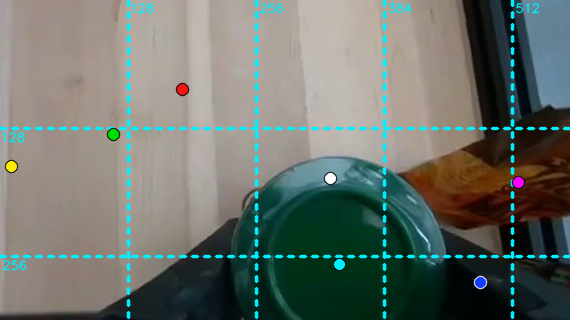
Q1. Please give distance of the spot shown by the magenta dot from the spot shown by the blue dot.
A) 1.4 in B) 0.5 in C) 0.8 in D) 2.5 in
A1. D

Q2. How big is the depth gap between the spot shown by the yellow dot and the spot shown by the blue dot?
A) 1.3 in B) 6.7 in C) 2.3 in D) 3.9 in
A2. D

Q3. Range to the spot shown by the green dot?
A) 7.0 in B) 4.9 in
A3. A

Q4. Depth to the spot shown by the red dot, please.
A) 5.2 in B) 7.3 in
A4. B

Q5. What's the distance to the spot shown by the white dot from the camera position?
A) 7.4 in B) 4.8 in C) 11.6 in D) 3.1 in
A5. D

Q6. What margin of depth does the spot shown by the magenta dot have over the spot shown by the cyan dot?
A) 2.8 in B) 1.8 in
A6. B

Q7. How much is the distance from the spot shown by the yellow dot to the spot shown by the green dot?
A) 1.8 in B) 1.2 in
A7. A

